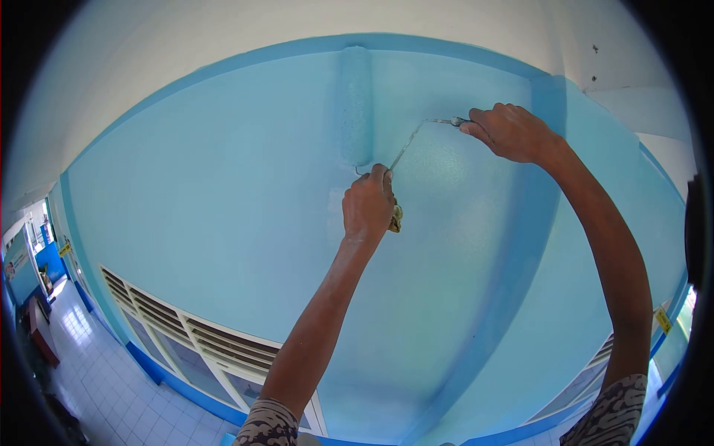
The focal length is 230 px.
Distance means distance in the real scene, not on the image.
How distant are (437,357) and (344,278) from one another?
576 millimetres

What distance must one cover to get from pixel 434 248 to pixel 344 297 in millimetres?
290

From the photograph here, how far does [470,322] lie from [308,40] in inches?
30.75

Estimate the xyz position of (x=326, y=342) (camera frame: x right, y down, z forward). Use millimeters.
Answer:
(-39, 154, 292)

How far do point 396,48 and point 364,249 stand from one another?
370 mm

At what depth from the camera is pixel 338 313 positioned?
308mm

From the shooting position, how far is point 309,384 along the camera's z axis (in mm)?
273

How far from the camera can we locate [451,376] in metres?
0.669

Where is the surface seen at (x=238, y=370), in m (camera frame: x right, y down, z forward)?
(-0.612, 0.731, 0.931)

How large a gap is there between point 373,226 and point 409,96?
27.8 cm

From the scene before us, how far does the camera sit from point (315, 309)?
29.9 centimetres

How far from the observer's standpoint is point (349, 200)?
35.4cm

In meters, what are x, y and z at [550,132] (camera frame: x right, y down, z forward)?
(0.239, -0.122, 0.180)

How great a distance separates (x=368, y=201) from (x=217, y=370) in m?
1.353

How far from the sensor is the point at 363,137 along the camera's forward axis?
38.3 centimetres

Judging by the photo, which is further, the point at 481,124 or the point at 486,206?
the point at 486,206

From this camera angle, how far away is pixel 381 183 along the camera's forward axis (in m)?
0.349

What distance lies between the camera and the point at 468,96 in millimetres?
370

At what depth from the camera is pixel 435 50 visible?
307 millimetres
